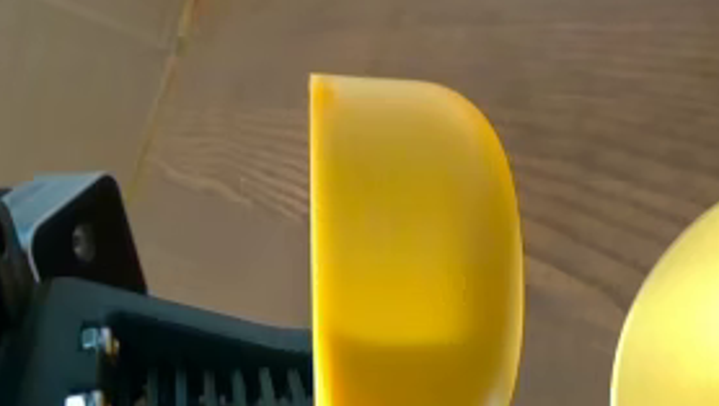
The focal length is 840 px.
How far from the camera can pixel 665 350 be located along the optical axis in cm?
25.4

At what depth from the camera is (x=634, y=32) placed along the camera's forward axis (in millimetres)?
395

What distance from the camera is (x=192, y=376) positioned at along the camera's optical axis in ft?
0.47

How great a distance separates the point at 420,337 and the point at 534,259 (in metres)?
0.31

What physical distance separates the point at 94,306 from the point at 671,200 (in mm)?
272

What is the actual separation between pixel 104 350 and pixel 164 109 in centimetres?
78.4

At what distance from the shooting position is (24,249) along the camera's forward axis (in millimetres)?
153

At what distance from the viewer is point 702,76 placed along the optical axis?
35.8cm

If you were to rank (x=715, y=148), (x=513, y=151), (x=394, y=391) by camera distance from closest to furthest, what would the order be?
1. (x=394, y=391)
2. (x=715, y=148)
3. (x=513, y=151)

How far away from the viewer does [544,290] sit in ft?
1.28

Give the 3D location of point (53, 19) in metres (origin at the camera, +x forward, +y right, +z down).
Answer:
(0.827, -0.307, -0.183)

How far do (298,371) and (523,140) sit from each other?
1.011 feet

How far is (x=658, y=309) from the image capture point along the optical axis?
25.2 cm

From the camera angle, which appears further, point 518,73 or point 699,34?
point 518,73

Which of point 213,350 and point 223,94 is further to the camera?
point 223,94

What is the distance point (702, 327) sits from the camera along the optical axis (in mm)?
256

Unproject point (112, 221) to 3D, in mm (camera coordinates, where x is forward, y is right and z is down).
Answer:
(196, -59, 4)

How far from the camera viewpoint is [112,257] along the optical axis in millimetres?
193

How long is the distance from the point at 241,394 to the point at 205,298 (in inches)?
21.69

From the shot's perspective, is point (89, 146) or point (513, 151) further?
point (89, 146)

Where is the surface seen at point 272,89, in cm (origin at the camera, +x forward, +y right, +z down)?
(68.5, -7.1, -9.2)

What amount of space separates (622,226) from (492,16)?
0.17 m

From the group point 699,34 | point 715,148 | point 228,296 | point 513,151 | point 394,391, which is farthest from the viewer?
point 228,296
